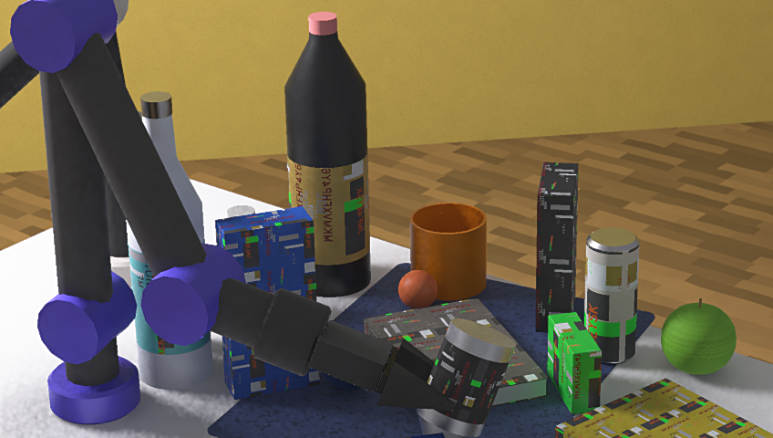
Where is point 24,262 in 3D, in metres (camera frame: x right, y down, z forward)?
(-0.420, 0.050, 2.207)

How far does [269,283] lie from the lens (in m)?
1.862

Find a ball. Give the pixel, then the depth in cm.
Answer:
(417, 289), 204.9 cm

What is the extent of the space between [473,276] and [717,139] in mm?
2368

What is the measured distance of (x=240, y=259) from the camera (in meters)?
1.842

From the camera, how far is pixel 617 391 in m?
1.903

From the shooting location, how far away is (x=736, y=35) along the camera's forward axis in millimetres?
4349

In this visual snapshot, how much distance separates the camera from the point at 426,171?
13.825ft

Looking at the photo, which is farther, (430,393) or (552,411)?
(552,411)

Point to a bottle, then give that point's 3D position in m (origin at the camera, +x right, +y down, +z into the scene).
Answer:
(330, 157), at (-0.060, -0.066, 2.040)

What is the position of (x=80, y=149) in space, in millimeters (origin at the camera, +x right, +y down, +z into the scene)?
(-283, -65, 1762)

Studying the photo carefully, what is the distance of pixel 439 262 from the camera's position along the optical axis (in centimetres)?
207.5

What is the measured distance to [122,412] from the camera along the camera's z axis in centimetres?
186.9

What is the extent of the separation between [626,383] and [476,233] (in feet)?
0.851

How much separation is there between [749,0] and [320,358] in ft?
9.329

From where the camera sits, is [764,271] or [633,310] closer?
[633,310]

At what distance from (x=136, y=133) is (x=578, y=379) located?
49.0 centimetres

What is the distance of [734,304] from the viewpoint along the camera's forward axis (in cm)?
359.4

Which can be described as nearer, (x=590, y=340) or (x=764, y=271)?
(x=590, y=340)
